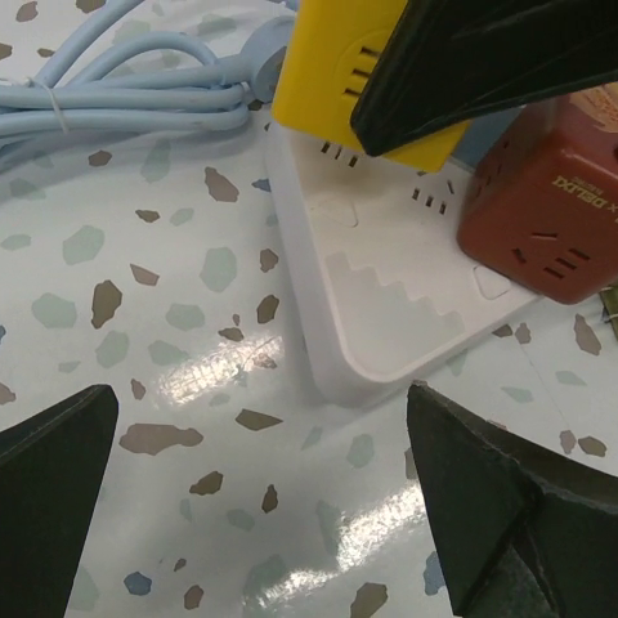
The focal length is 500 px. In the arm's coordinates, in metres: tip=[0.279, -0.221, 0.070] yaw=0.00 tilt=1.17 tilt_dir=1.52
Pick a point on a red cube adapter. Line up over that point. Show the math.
Red cube adapter: pixel (581, 193)
Spot straight below the gripper: (246, 419)
Error right in the image ≈ 0.096 m
Error up in the image ≈ 0.060 m
Image right, in the arm's axes = (cos(yaw), sin(yaw)) = (cos(0.00), sin(0.00)) = (1.000, 0.000)
Image up, in the arm's axes = (-sin(yaw), cos(yaw)) = (0.000, 1.000)
Move = error right × image right + error up × image up = 0.096 × (1.000, 0.000) + 0.060 × (0.000, 1.000) = (0.096, 0.060) m
Target = tip + move = (0.279, -0.221) + (0.096, 0.060) = (0.375, -0.161) m
Distance to move = √(0.096² + 0.060²) = 0.113 m
Already lined up (within 0.02 m)? 0.113 ≥ 0.02, so no
